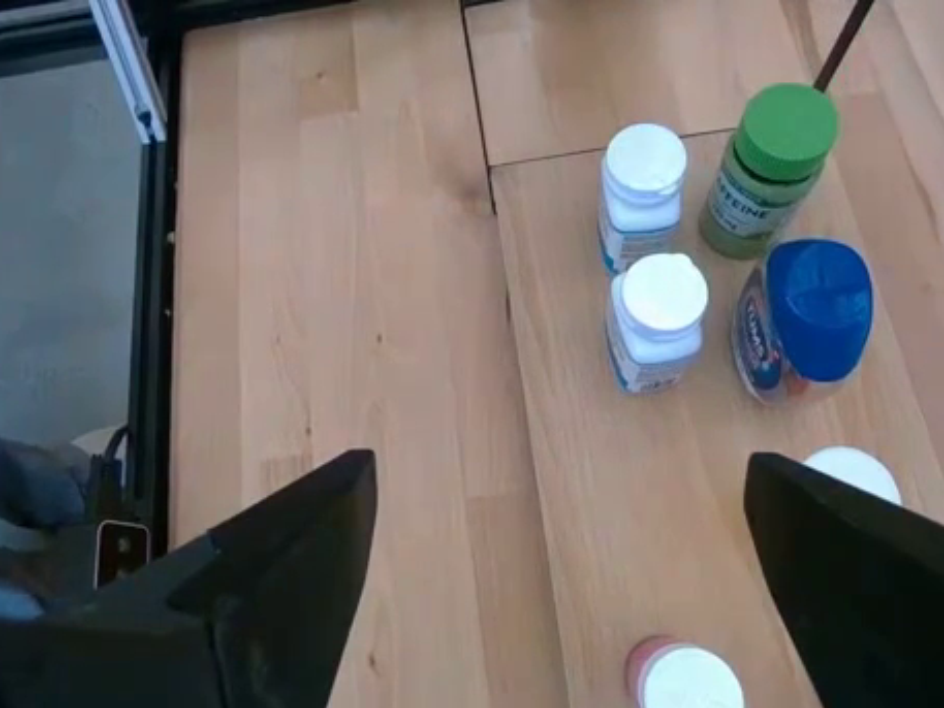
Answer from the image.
Input: The white-capped bottle at [643, 166] stays where it is. Does the white cap at [862, 467] need to be moved left or right to reach it?
(A) right
(B) left
Output: B
Input: From this view, does the green-capped bottle at [783, 137] appear narrower than 7.5 centimetres?
(A) Yes
(B) No
Output: A
Input: To get to the white-capped bottle at [643, 166], does the white cap at [862, 467] need to travel up or down in the frame?
(A) down
(B) up
Output: B
Input: For moving the white cap at [862, 467] to the green-capped bottle at [783, 137], state the direction in the image: up or down.
(A) down
(B) up
Output: B
